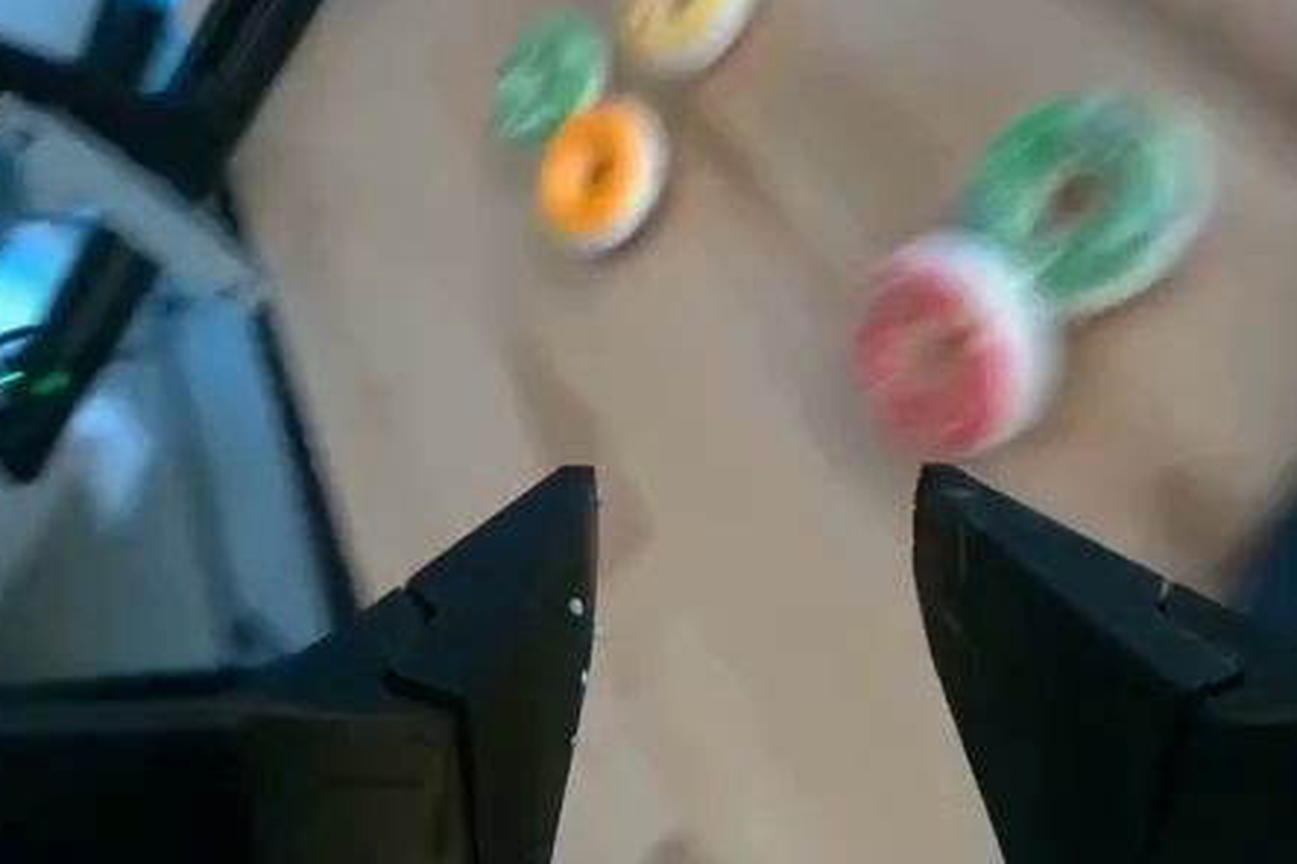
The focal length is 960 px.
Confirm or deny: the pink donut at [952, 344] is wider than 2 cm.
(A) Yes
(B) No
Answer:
A
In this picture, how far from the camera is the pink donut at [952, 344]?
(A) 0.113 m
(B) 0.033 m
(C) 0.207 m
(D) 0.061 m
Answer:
C
